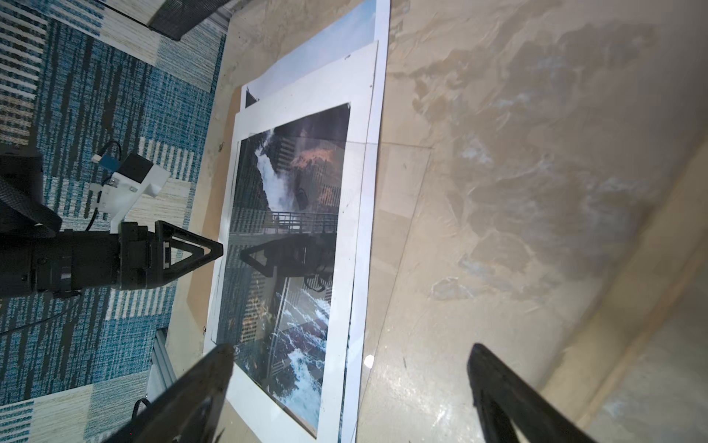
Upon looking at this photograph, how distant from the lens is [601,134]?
12.7 cm

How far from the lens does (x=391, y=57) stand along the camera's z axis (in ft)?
0.732

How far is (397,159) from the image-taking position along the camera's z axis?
0.207 metres

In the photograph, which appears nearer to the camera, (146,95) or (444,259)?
(444,259)

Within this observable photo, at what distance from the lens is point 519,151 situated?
150 mm

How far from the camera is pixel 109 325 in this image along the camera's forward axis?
1.852 feet

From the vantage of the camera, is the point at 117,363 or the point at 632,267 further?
the point at 117,363

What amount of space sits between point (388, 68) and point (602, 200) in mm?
180

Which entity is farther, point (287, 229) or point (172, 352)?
point (172, 352)

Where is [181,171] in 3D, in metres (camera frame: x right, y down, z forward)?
(-0.406, -0.108, 0.601)

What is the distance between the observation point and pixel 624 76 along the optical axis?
0.124 meters

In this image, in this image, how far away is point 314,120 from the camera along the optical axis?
0.283 m

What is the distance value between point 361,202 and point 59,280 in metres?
0.290

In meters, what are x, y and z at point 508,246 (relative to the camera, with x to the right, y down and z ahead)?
(0.095, 0.015, 0.148)

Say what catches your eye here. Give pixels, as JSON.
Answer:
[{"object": "clear sheet", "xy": [395, 214]}]

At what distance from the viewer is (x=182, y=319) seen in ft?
1.691

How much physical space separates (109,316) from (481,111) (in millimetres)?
795

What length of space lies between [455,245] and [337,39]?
0.794 ft
